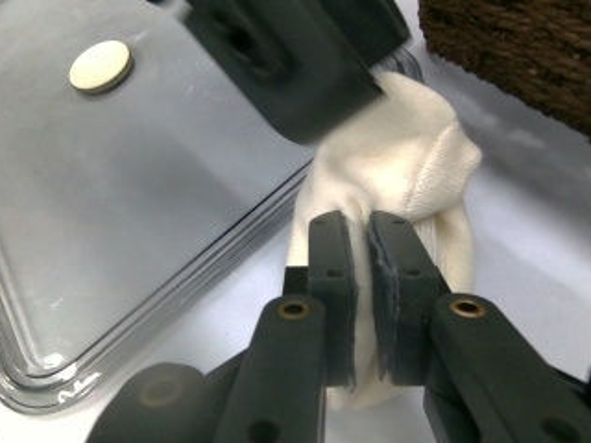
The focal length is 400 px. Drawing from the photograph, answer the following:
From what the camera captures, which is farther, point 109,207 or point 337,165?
point 109,207

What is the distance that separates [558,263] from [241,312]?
10.3 centimetres

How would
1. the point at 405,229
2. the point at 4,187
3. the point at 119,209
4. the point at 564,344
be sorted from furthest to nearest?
the point at 4,187 → the point at 119,209 → the point at 564,344 → the point at 405,229

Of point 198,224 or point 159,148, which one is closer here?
point 198,224

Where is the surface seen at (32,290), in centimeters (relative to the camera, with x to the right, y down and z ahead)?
(-10.6, 2.8, 16.8)

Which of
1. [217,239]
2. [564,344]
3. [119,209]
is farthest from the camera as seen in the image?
[119,209]

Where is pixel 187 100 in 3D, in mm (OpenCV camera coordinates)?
(-51, -58, 195)

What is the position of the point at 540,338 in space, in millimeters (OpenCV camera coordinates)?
(70, 34, 110)

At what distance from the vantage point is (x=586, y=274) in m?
0.11

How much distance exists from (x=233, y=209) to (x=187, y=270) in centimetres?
2.9

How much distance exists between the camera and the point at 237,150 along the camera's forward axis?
17.2cm

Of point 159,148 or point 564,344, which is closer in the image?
point 564,344

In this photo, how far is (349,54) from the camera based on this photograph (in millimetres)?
83

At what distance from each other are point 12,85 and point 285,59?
0.755 feet

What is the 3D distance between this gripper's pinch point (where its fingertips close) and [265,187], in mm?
58

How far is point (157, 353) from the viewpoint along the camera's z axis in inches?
5.51

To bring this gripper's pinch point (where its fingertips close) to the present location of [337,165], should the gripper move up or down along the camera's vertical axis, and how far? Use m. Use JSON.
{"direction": "up", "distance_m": 0.020}

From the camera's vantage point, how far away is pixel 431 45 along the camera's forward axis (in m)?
0.17

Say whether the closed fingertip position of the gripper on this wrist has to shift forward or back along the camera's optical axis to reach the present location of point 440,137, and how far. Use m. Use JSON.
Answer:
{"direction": "back", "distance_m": 0.021}

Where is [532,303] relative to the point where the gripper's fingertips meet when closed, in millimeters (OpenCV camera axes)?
(55, 18, 3)

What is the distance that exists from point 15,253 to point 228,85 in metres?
0.12

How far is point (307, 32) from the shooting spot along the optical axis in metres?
0.08

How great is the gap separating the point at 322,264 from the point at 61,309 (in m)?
0.13

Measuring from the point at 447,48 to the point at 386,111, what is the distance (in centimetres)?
8.9

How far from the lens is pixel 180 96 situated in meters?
0.20

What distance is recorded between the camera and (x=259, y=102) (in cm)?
9.0

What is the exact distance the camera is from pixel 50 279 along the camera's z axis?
0.17 metres
